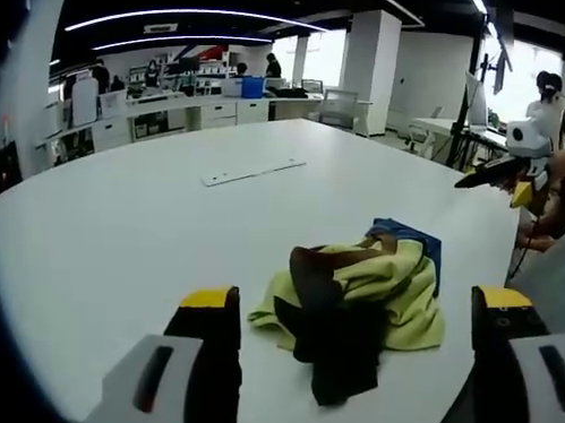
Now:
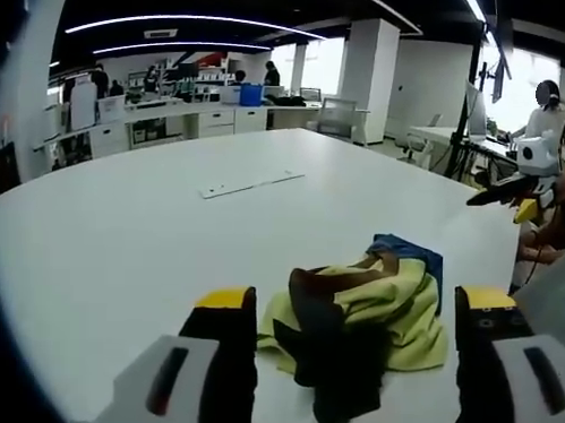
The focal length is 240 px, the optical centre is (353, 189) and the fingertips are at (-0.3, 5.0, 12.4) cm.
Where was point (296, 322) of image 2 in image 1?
[296, 299]
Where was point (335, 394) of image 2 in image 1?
[333, 372]
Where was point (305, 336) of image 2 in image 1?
[305, 313]
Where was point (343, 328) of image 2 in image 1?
[342, 305]
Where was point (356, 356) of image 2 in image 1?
[354, 333]
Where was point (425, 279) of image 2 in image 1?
[423, 261]
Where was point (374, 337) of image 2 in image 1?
[372, 316]
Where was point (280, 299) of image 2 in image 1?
[281, 276]
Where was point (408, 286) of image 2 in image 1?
[405, 265]
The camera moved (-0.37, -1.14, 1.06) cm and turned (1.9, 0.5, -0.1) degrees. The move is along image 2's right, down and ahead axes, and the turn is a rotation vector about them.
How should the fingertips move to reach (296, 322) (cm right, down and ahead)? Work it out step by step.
Same point in image 1: (296, 299)
Lens distortion: too large to triangulate
Depth ≈ 19.6 cm
Right of the camera ≈ -5.4 cm
Down from the camera ≈ 12.6 cm
Offset = (right, down, depth) - fingertips = (-5.4, 12.6, 19.6) - (-0.3, 5.0, 12.4) = (-5.1, 7.6, 7.2) cm
Between the fingers? no
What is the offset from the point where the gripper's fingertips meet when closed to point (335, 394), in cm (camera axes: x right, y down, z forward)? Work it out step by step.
Same point in image 1: (333, 372)
Lens distortion: too large to triangulate
Depth ≈ 15.6 cm
Right of the camera ≈ -1.6 cm
Down from the camera ≈ 18.5 cm
Offset = (right, down, depth) - fingertips = (-1.6, 18.5, 15.6) - (-0.3, 5.0, 12.4) = (-1.3, 13.5, 3.2) cm
Between the fingers? no
